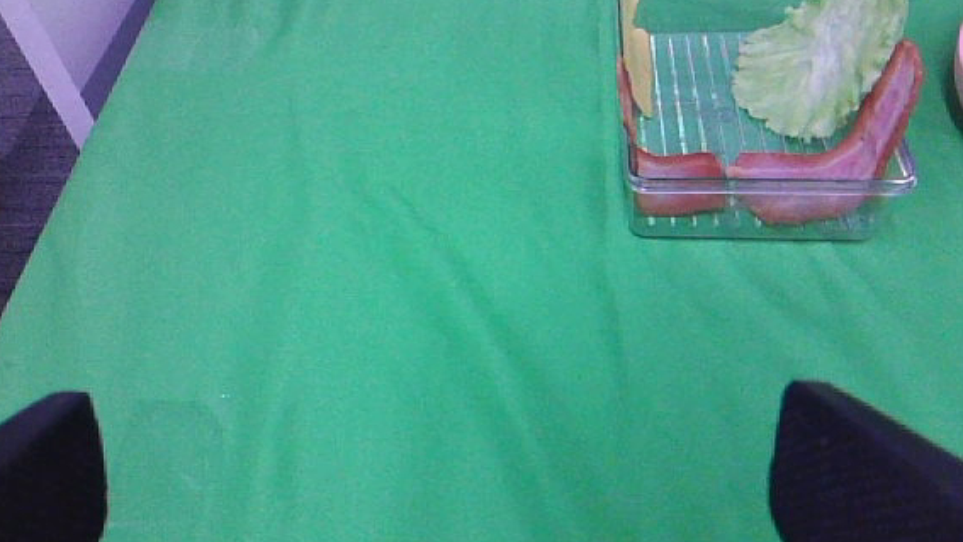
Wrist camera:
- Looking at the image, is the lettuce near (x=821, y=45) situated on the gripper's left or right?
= right
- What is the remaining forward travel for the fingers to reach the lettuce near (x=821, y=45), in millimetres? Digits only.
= 378
